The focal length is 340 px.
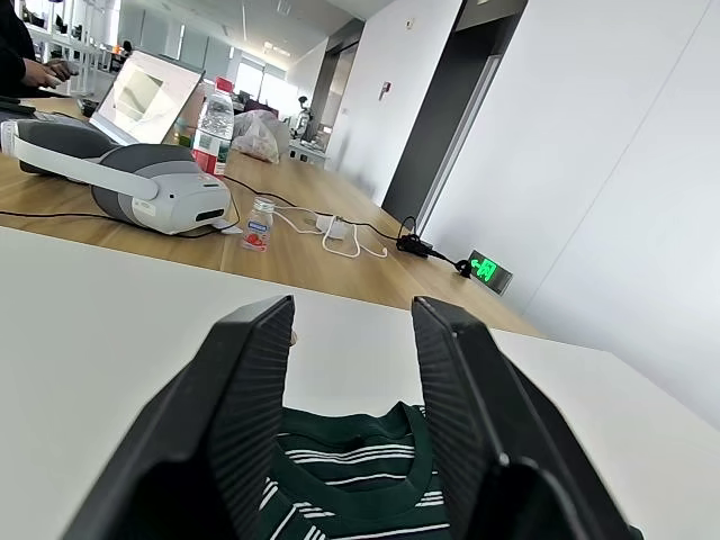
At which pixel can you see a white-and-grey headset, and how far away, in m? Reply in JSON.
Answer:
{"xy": [136, 186], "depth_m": 0.395}

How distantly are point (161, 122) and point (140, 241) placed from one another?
0.49 meters

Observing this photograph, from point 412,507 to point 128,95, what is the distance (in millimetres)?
1051

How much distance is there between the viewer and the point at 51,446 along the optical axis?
182 mm

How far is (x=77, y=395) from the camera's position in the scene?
0.21 m

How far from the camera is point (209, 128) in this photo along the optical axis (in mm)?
617

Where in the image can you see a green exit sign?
(486,271)

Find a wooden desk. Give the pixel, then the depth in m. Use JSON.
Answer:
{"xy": [339, 264], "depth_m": 0.614}

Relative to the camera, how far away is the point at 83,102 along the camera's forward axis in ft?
3.25

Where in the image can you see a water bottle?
(210, 128)

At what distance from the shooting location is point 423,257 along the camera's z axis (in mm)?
896

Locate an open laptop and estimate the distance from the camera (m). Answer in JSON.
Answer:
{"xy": [147, 95], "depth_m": 0.799}

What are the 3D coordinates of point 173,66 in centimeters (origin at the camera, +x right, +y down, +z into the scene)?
(-43.4, -51.0, 78.4)

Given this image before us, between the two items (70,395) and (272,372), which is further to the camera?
(70,395)

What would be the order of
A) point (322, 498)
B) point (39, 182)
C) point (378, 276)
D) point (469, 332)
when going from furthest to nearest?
1. point (378, 276)
2. point (39, 182)
3. point (322, 498)
4. point (469, 332)

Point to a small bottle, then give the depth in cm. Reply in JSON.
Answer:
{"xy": [260, 223], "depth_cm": 51.3}

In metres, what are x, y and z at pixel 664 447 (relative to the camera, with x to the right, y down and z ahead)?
(0.397, 0.209, 0.444)

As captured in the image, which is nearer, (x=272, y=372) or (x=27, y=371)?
(x=272, y=372)

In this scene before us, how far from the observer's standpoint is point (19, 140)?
414 mm

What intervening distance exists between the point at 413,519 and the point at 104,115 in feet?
3.61

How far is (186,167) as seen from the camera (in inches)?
17.45

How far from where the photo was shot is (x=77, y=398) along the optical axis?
21.2 centimetres

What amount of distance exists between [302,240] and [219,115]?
26.5 centimetres
